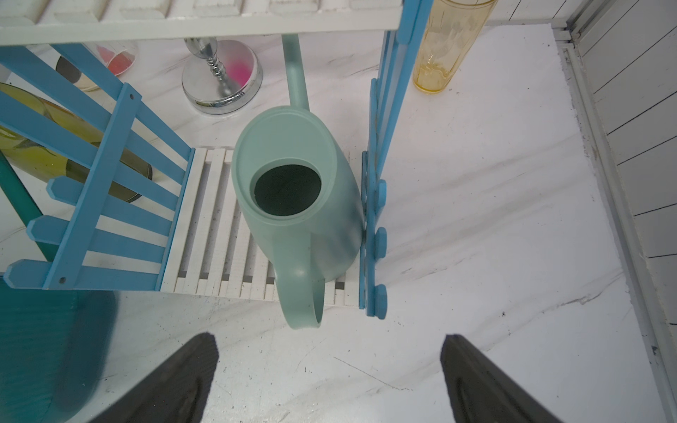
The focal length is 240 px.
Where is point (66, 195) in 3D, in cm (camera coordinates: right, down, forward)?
(-24.6, -1.4, 22.0)

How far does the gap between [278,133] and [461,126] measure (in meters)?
0.336

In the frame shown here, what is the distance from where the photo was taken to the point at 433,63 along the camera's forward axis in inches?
14.10

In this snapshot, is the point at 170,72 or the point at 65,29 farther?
the point at 170,72

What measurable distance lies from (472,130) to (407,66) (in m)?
0.340

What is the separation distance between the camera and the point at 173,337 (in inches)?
12.74

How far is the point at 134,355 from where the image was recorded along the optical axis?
1.050 feet

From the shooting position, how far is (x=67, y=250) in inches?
8.61

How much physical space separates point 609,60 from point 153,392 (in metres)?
0.679

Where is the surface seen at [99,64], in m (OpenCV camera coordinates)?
(-0.238, -0.141, 0.243)

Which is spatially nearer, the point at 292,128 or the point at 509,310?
the point at 292,128

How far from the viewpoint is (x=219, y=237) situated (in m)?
0.348

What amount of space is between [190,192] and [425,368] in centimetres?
40.1

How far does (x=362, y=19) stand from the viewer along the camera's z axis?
0.093m

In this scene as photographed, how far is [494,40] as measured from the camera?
0.438 m

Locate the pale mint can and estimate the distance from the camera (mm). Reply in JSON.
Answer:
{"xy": [329, 227], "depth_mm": 188}

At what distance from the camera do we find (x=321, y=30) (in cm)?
9.7
